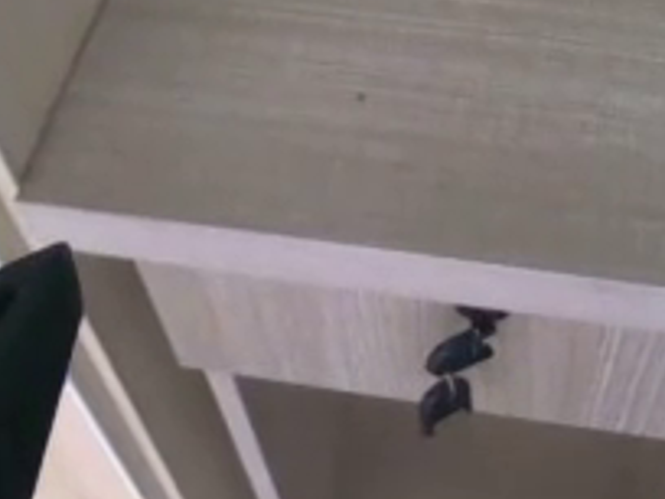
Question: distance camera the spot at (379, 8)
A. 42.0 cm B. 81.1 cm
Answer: A

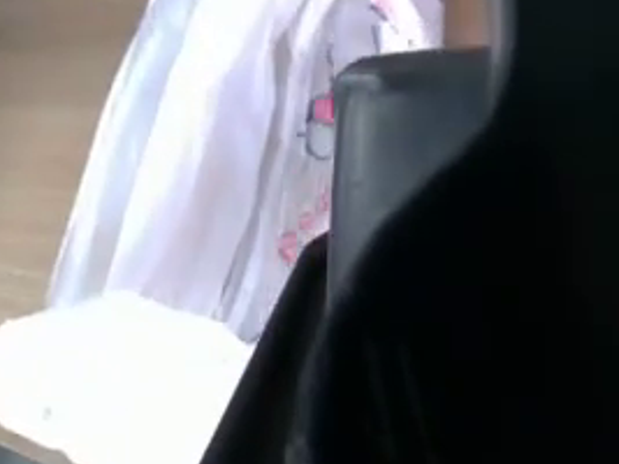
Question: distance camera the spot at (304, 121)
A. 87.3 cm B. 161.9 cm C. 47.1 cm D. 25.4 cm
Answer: C

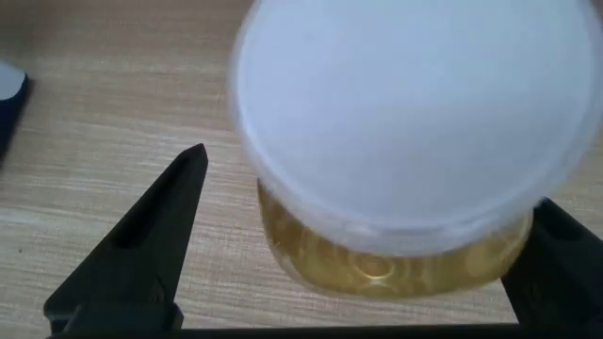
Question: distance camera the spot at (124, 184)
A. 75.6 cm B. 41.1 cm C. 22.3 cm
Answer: C

